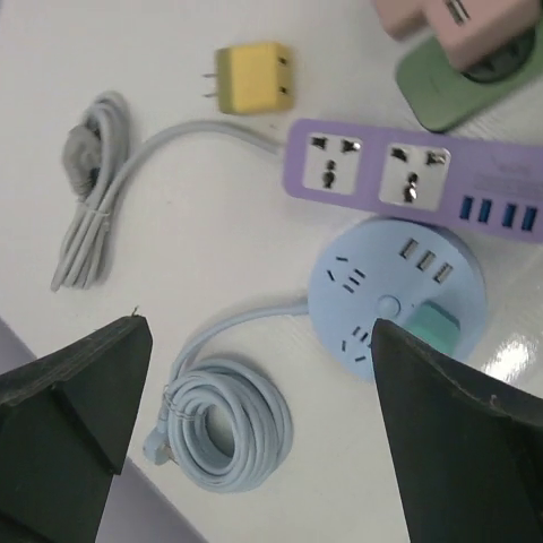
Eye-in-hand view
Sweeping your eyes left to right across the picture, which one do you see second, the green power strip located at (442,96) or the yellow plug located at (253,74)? The green power strip
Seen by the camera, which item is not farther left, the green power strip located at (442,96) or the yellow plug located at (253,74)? The green power strip
